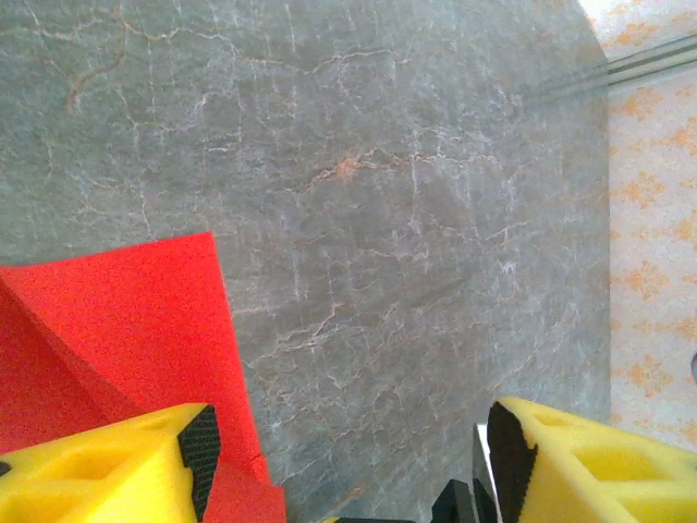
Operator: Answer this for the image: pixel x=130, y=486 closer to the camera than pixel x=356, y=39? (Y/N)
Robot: Y
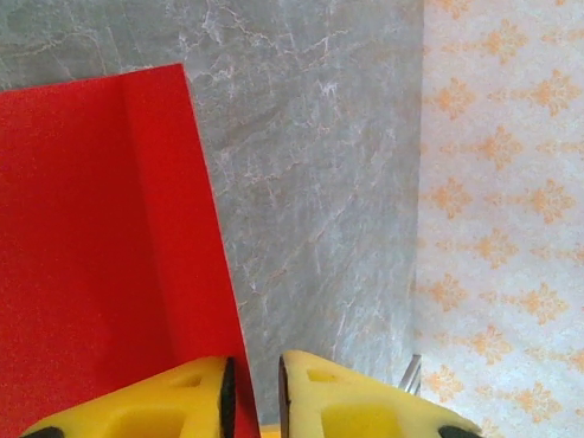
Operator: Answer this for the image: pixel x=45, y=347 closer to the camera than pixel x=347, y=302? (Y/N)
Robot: Y
